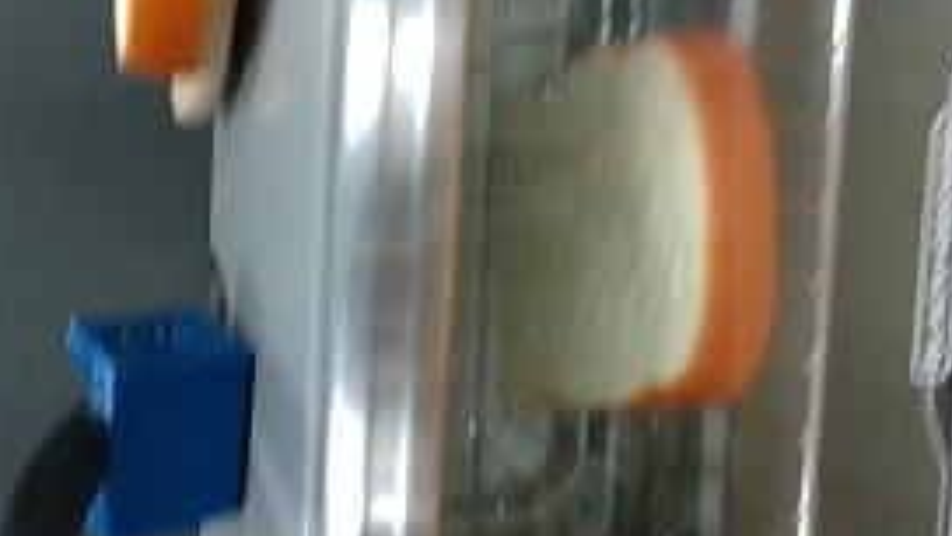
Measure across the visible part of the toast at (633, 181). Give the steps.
Real span ≈ 10.0 cm
Opposite edges: (633, 43), (633, 408)
Span in the image = 408 - 43 = 365 px
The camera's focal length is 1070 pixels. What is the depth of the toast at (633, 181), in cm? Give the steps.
Distance from the camera = focal length × real span / span in the image = 1070 × 10.0 / 365 = 29.3 cm
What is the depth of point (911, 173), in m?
0.26
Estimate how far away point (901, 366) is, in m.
0.27
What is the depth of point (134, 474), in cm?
28.9
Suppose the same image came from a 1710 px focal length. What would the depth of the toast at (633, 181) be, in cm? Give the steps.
Distance from the camera = focal length × real span / span in the image = 1710 × 10.0 / 365 = 46.8 cm
